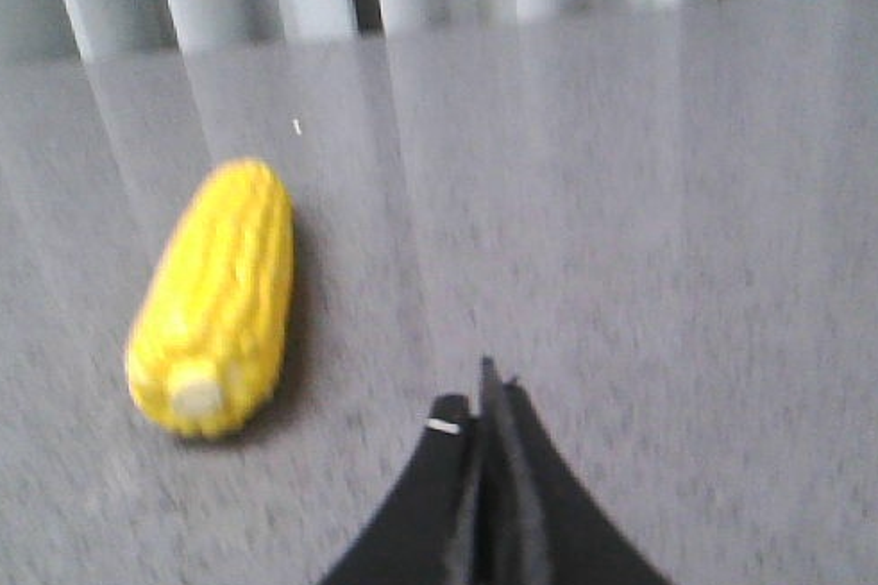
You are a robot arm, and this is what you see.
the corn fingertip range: 7.4 inches
